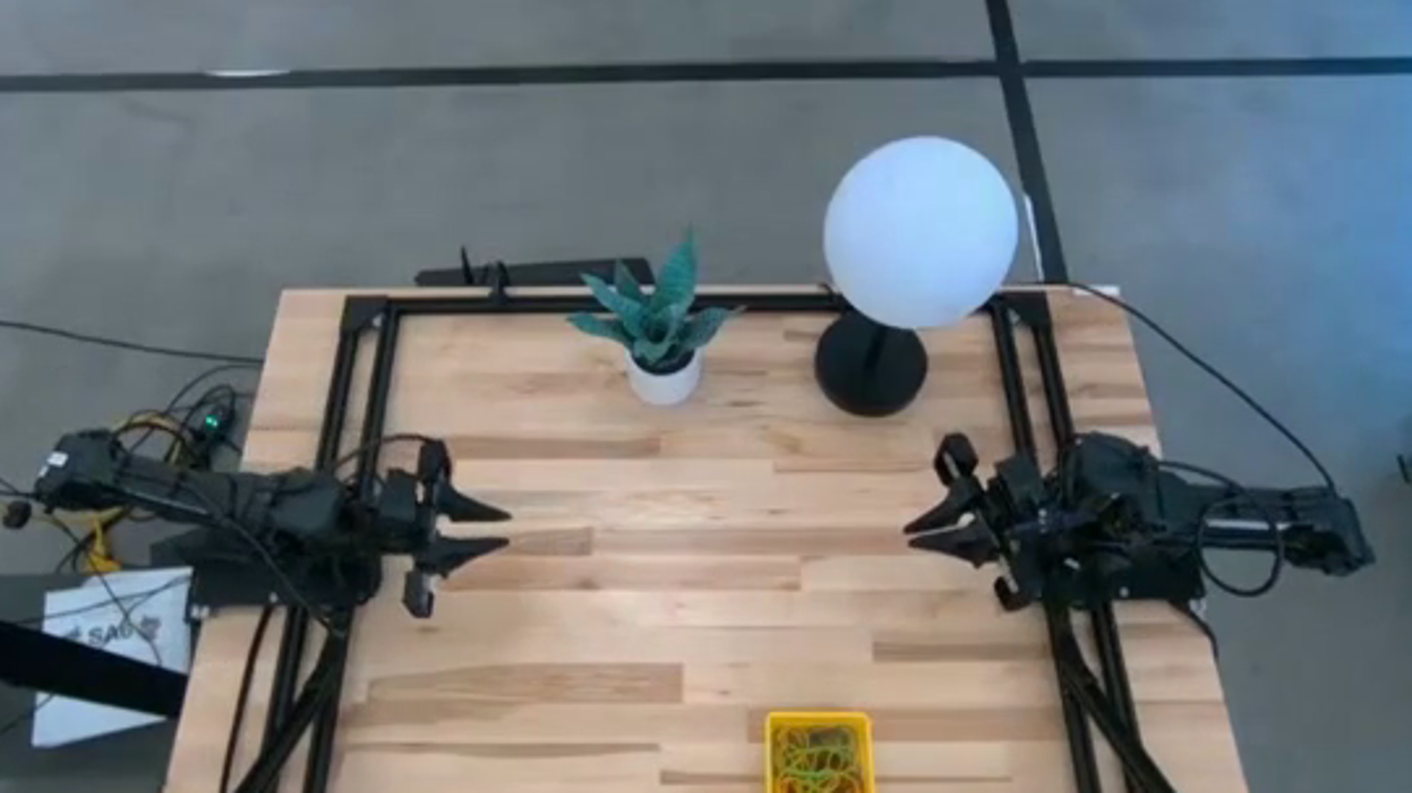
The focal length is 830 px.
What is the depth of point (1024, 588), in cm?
78.7
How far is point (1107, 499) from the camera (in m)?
0.800
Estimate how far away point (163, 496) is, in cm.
85.0
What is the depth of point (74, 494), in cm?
87.6
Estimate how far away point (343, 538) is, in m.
0.850
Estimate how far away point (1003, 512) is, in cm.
83.7
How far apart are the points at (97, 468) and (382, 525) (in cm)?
31.4
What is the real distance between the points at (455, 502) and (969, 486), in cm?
53.9
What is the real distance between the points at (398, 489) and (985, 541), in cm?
58.1
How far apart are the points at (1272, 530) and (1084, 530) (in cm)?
18.2
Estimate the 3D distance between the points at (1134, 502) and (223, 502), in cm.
92.3
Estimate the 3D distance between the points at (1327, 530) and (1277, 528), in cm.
4.3
